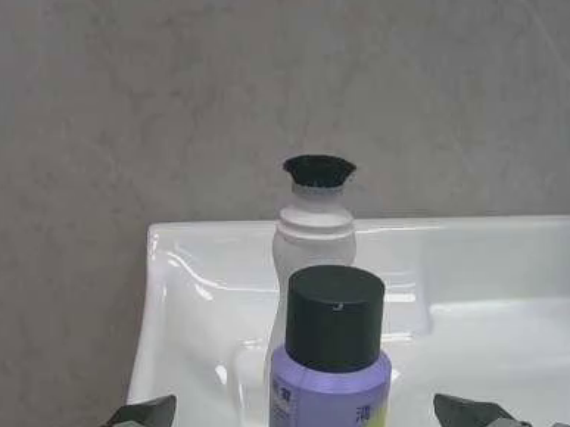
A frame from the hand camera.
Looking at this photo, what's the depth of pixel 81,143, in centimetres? 43.9 centimetres
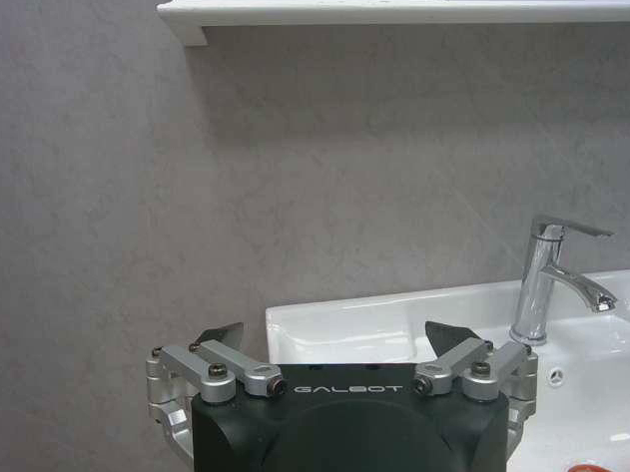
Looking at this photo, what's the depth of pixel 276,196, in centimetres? 55.7 centimetres
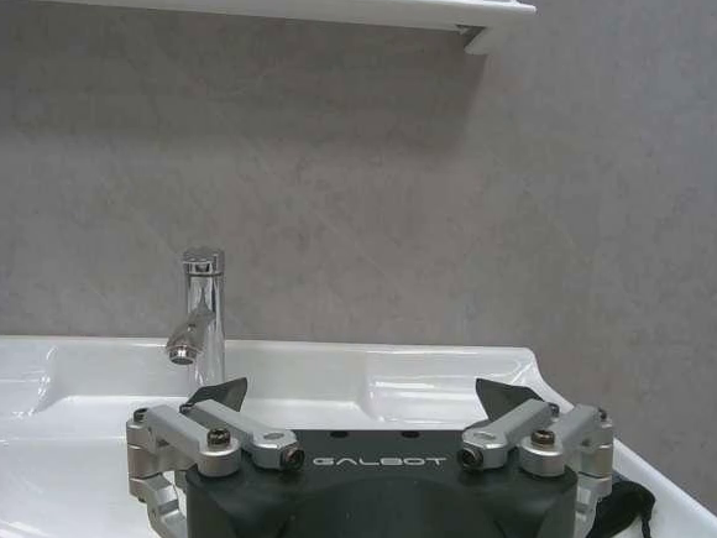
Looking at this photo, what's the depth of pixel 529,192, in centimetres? 62.1 centimetres
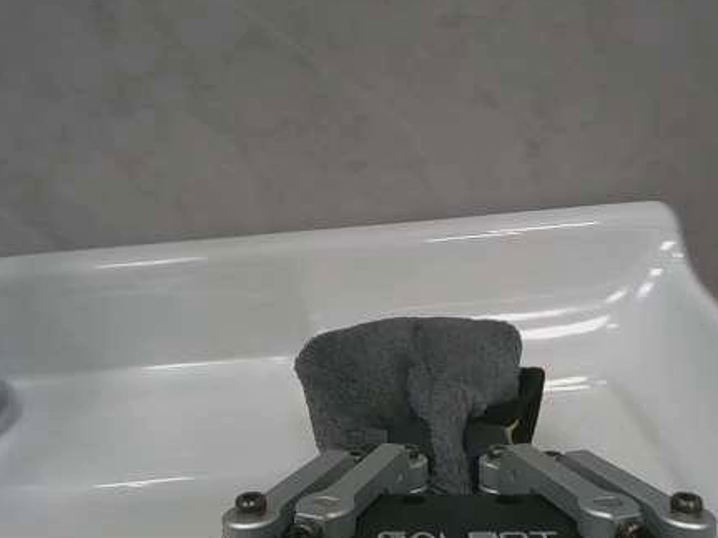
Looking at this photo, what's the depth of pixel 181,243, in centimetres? 38.2 centimetres
